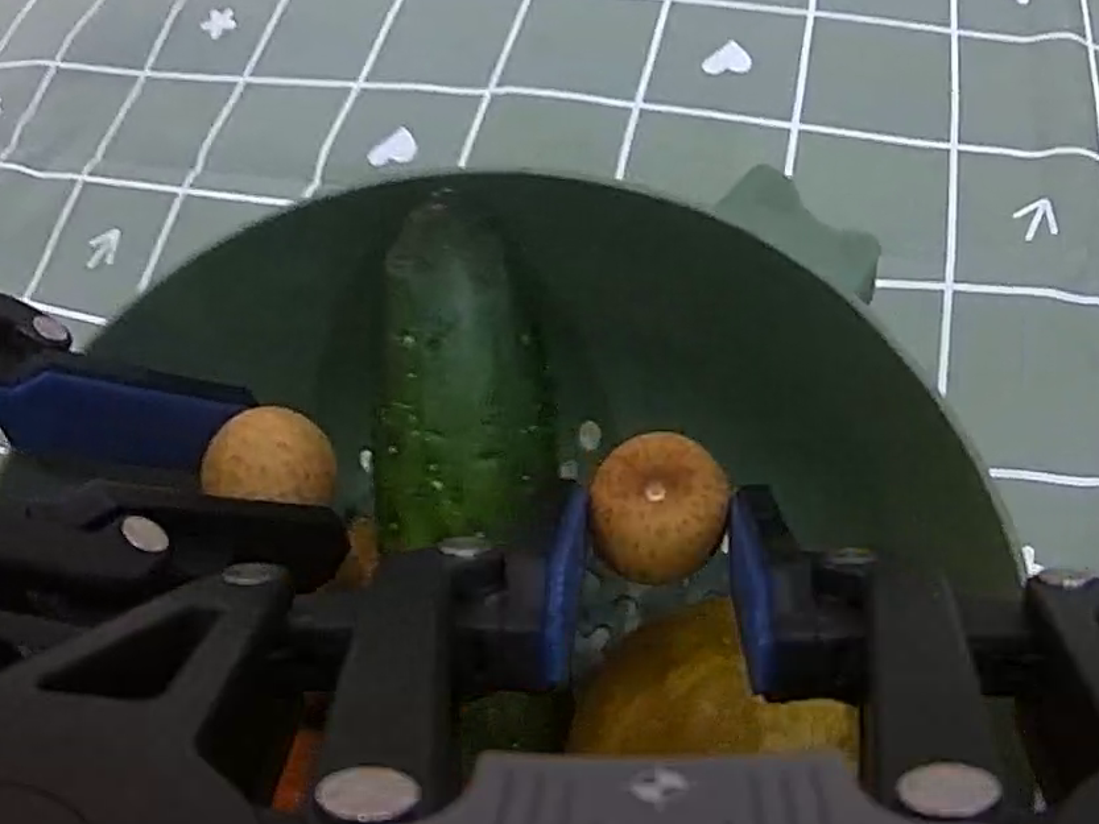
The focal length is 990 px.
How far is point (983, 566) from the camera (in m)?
0.149
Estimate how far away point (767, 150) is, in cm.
28.6
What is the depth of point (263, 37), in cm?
33.1
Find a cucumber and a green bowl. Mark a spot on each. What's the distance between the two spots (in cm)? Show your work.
Cucumber: pixel (466, 430), depth ≈ 17.2 cm
Green bowl: pixel (672, 317), depth ≈ 19.0 cm
Offset across the image ≈ 4.1 cm
Depth offset = 19.0 − 17.2 = 1.8 cm
Total distance = √(offset across the image² + depth offset²) = √(4.1² + 1.8²) = 4.5 cm
